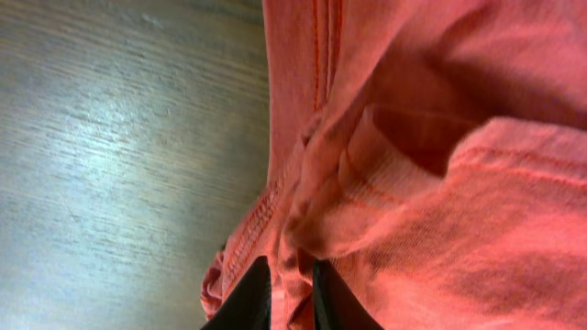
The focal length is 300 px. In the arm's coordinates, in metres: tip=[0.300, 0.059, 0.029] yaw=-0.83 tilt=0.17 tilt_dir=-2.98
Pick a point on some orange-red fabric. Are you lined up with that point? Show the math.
Orange-red fabric: pixel (475, 200)
Where the gripper would land: (294, 248)
Gap right in the picture ≈ 0.065 m
Gap up in the picture ≈ 0.011 m
Picture right, in the arm's axes = (cos(yaw), sin(yaw)) = (cos(-0.83), sin(-0.83)) = (0.675, -0.738)
Picture up, in the arm's axes = (-sin(yaw), cos(yaw)) = (0.738, 0.675)
Move = gap right × picture right + gap up × picture up = 0.065 × (0.675, -0.738) + 0.011 × (0.738, 0.675) = (0.052, -0.041) m
Goal = tip + move = (0.300, 0.059) + (0.052, -0.041) = (0.352, 0.018) m
Distance to move = √(0.052² + (-0.041)²) = 0.066 m
Lined up (within 0.02 m)? 0.066 ≥ 0.02, so no
